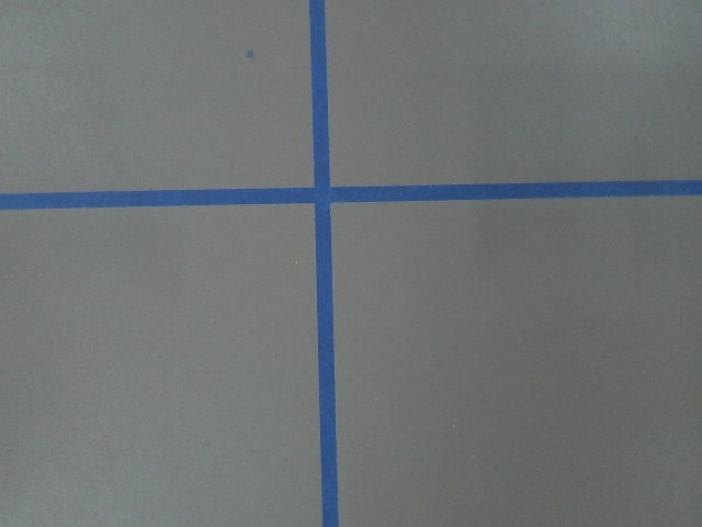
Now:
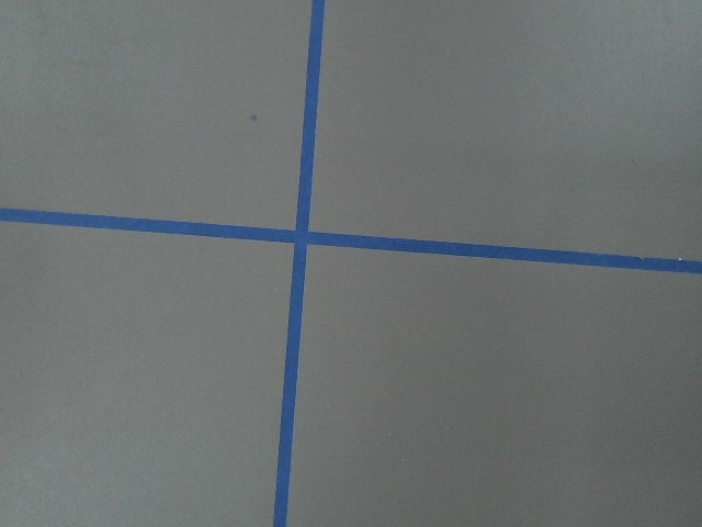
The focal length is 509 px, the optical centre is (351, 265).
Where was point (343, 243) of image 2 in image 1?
[374, 197]
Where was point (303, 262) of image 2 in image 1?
[327, 225]
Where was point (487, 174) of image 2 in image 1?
[538, 97]
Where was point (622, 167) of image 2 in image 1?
[695, 76]
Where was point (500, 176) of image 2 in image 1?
[553, 99]
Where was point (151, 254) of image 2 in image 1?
[142, 233]
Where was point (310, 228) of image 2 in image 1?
[332, 183]
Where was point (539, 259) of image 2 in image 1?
[609, 194]
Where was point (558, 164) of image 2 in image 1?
[620, 78]
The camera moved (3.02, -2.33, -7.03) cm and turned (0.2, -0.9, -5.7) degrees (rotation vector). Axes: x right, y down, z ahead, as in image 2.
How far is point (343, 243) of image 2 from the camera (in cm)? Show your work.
Same point in image 1: (374, 197)
Lens distortion: small
Corrected for the turn = (374, 197) rotated by (-0.2, 0.9, 5.7) degrees = (389, 202)
Parallax in x = 389 - 343 = 46 px
Pixels from centre = 389 - 351 = 38 px
Depth = (focal length * move right - pixels from centre * move ahead) / parallax = (509 * 3.02 - 38 * (-7.03)) / 46 = (1537.18 - (-267.14)) / 46 = 1804.32 / 46 = 39.2 cm
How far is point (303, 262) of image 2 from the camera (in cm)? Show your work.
Same point in image 1: (327, 225)
Lens distortion: small
Corrected for the turn = (327, 225) rotated by (-0.2, 0.9, 5.7) degrees = (339, 225)
Parallax in y = 225 - 262 = -37 px
Pixels from centre = 225 - 265 = -40 px
Depth = (focal length * move down - pixels from centre * move ahead) / parallax = (509 * (-2.33) - (-40) * (-7.03)) / (-37) = (-1185.97 - 281.2) / (-37) = -1467.17 / (-37) = 39.7 cm
